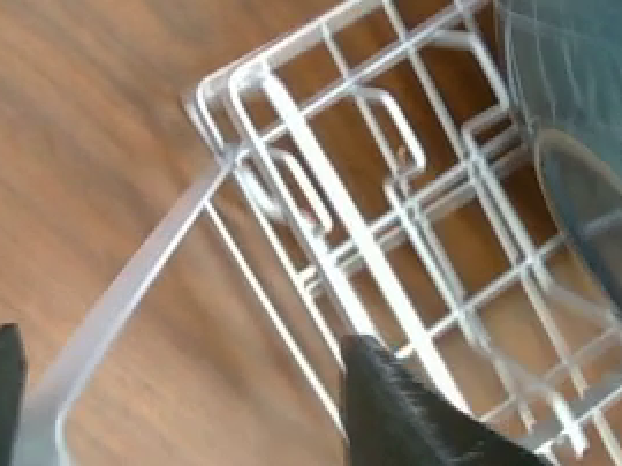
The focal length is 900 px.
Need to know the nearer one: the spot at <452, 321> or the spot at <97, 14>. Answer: the spot at <97, 14>
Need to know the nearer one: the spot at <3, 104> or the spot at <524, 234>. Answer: the spot at <3, 104>
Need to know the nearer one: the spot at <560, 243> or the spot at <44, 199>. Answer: the spot at <44, 199>
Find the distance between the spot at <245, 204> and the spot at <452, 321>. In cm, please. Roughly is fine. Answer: 11 centimeters
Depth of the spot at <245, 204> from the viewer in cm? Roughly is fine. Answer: 37 centimeters
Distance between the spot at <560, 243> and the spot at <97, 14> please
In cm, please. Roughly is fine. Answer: 22 centimeters
